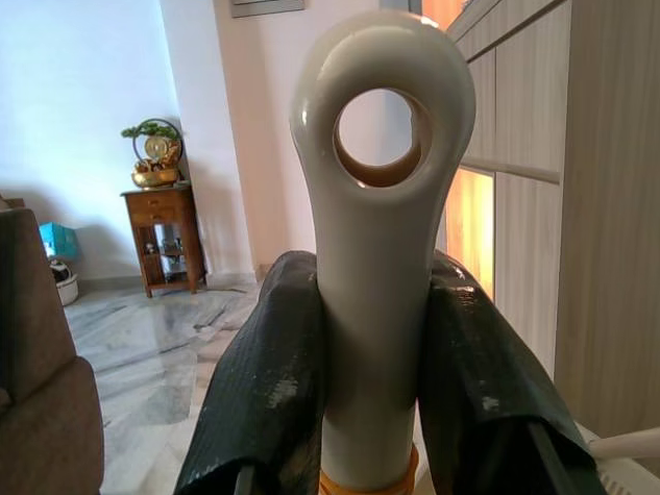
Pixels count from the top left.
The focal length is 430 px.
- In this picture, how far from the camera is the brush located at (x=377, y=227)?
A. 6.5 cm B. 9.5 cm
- A. 6.5 cm
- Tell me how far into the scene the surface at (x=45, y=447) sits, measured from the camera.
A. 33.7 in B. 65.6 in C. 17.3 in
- A. 33.7 in
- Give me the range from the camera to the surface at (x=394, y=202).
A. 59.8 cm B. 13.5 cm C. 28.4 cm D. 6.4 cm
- D. 6.4 cm
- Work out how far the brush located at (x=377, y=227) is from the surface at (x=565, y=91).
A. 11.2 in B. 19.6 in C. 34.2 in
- C. 34.2 in
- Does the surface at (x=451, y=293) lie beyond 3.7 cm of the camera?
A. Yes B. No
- A. Yes
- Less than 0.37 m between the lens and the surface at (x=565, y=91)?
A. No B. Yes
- A. No
